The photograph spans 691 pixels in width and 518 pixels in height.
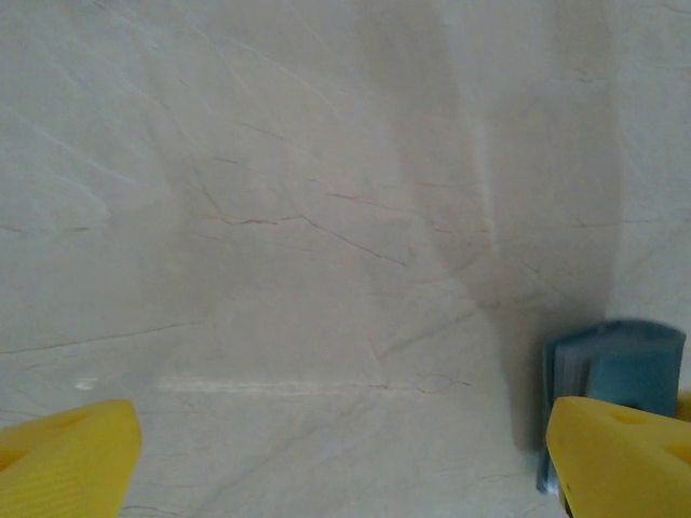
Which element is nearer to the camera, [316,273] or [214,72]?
[214,72]

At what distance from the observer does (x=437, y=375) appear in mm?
237

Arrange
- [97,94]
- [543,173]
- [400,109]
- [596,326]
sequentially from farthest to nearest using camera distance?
1. [596,326]
2. [543,173]
3. [400,109]
4. [97,94]

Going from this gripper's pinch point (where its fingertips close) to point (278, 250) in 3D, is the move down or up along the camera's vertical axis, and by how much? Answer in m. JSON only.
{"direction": "up", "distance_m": 0.040}

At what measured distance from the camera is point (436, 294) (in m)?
0.23

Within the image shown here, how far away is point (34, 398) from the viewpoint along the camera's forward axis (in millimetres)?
182

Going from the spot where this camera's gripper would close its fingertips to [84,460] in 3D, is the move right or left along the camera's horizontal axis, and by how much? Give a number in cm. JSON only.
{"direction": "left", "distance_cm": 4.6}

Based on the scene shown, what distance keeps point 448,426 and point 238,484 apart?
12.1 centimetres

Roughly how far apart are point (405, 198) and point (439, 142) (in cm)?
3.3

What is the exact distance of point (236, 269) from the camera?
19.6cm

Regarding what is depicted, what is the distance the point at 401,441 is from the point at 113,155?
204mm

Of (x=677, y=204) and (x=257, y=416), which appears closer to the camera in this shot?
(x=257, y=416)

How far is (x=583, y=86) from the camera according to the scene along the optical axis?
0.23 m

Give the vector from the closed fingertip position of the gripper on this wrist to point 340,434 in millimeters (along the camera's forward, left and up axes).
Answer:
(134, 0, -58)

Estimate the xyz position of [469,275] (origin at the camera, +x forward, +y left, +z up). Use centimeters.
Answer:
(23.1, -7.1, -0.8)

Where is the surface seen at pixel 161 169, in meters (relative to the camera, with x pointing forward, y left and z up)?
(0.180, 0.076, 0.039)

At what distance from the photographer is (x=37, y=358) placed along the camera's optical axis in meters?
0.18

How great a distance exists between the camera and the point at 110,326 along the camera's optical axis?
0.19 meters

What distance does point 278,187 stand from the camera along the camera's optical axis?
19.5cm

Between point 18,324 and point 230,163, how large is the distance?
4.38 inches

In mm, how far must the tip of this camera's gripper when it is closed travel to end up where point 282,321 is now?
118

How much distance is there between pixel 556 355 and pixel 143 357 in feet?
0.71

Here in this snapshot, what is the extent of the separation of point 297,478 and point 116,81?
208mm

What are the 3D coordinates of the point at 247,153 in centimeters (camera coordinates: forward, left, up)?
(18.9, 4.1, 4.8)

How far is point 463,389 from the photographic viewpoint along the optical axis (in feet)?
0.80

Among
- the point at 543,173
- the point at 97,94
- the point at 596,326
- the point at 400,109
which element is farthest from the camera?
the point at 596,326
